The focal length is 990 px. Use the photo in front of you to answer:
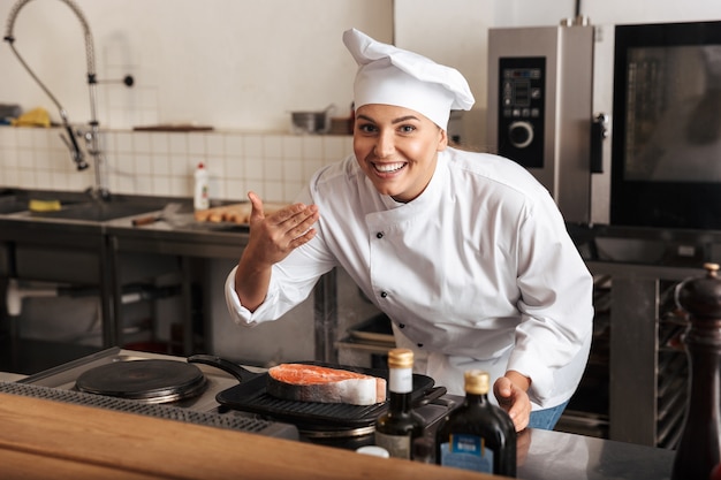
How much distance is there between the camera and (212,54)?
477 cm

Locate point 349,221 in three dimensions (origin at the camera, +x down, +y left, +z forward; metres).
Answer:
(-0.05, 0.03, 2.42)

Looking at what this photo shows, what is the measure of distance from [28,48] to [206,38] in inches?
42.7

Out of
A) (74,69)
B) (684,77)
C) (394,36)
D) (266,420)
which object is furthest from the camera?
(74,69)

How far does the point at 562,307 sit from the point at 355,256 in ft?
1.80

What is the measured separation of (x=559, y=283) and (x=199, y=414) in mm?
932

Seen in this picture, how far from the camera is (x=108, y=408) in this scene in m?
1.62

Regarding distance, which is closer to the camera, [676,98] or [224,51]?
[676,98]

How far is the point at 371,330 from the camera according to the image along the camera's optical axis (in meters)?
3.92

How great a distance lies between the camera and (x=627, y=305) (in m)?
3.36

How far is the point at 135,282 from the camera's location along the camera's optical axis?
4.47m

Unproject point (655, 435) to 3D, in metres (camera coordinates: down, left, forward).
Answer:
(0.68, -1.02, 3.42)

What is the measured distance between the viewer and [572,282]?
2.16m

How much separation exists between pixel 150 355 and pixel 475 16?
87.8 inches

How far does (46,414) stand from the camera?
1.49 metres

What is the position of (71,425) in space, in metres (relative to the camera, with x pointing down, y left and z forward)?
(0.27, 0.42, 1.43)

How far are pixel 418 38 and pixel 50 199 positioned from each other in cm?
226

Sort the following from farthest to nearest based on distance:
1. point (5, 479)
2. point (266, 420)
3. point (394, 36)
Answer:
1. point (394, 36)
2. point (266, 420)
3. point (5, 479)

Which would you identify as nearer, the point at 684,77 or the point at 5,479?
the point at 5,479

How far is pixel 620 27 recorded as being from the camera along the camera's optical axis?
3.34 m

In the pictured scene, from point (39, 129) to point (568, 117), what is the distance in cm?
288

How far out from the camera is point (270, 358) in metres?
4.80

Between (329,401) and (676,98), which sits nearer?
(329,401)
